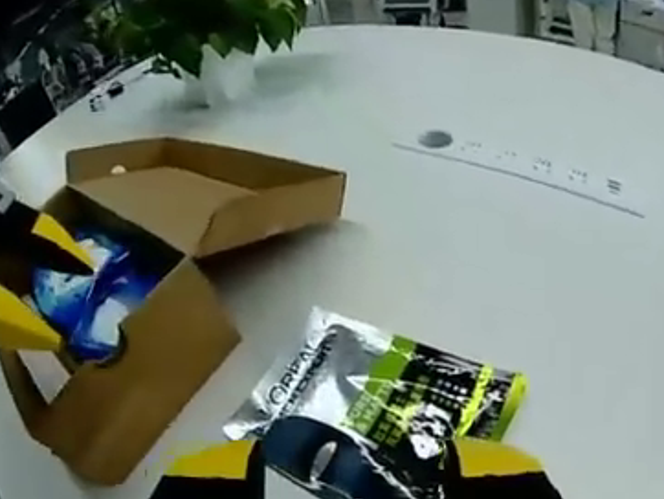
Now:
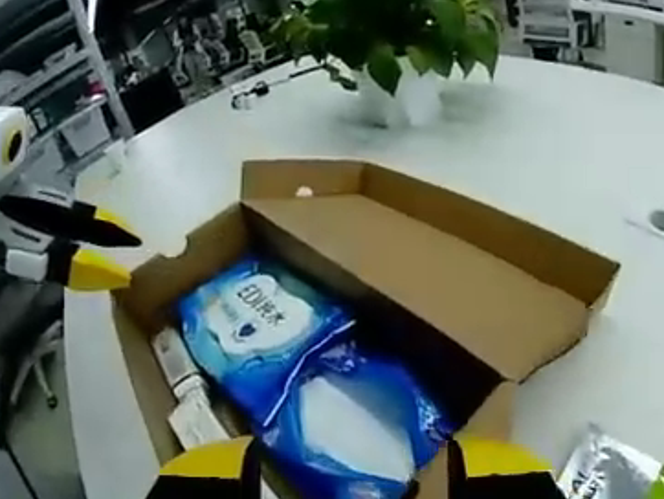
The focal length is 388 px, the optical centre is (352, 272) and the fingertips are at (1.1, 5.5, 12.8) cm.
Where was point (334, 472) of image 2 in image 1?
[101, 349]
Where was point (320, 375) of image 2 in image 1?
[109, 295]
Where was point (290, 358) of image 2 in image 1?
[92, 288]
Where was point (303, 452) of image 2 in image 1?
[83, 340]
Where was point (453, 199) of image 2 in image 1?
[226, 153]
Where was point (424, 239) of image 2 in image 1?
[200, 188]
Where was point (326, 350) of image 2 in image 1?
[114, 277]
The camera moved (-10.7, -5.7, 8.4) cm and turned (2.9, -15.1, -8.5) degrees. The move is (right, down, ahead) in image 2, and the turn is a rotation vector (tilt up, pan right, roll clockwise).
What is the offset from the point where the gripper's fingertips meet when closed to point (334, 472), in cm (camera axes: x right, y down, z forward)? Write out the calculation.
Match in image 1: (101, 349)
Lens distortion: too large to triangulate
Depth: about 17.5 cm
Right of the camera: about -0.9 cm
Down from the camera: about 10.0 cm
From the fingertips = (right, down, depth) - fingertips = (-0.9, 10.0, 17.5) - (1.1, 5.5, 12.8) = (-2.0, 4.5, 4.7) cm
Between the fingers? no
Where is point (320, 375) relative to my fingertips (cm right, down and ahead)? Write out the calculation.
Match in image 1: (109, 295)
Lens distortion: too large to triangulate
Depth: about 23.7 cm
Right of the camera: about -2.0 cm
Down from the camera: about 6.5 cm
From the fingertips = (right, down, depth) - fingertips = (-2.0, 6.5, 23.7) - (1.1, 5.5, 12.8) = (-3.1, 1.0, 10.9) cm
Between the fingers? no
